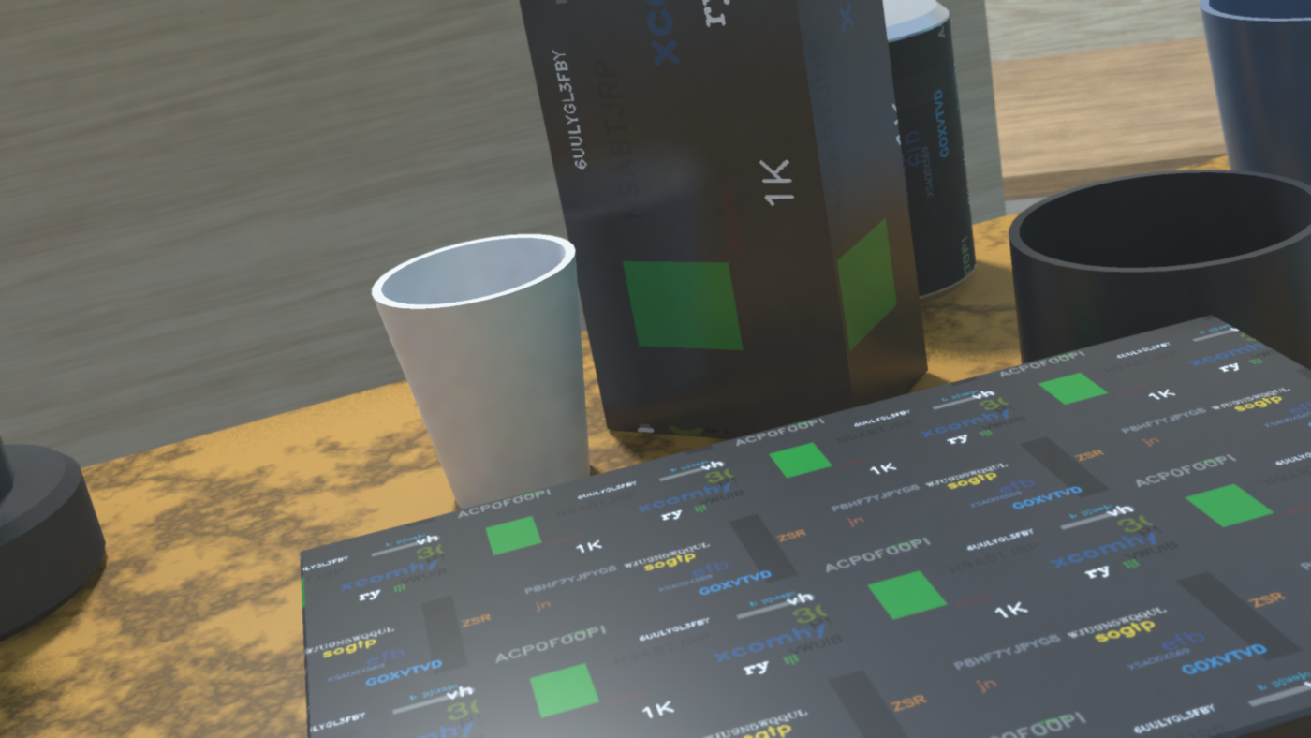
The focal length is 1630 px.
Compare the spot at pixel (x=473, y=600) with the cup at pixel (x=493, y=361): which one is closer to the camera? the spot at pixel (x=473, y=600)
Compare the spot at pixel (x=798, y=119) with the spot at pixel (x=1198, y=40): which one is closer to the camera? the spot at pixel (x=798, y=119)
Compare the spot at pixel (x=914, y=140) with the spot at pixel (x=1249, y=733): which one is closer to the camera? the spot at pixel (x=1249, y=733)
Compare the spot at pixel (x=1016, y=411) with the spot at pixel (x=841, y=572): which one is closer to the camera? the spot at pixel (x=841, y=572)
Report the point-to-point distance between the cup at pixel (x=493, y=361) and the spot at pixel (x=914, y=140). Round it. 0.20 m
Not the pixel distance, the real one: how far is the spot at pixel (x=1249, y=733) from the spot at pixel (x=798, y=119)? Round it. 0.27 m
What's the 3D distance the spot at pixel (x=1016, y=411) to the spot at pixel (x=841, y=572)? Round it. 0.08 m
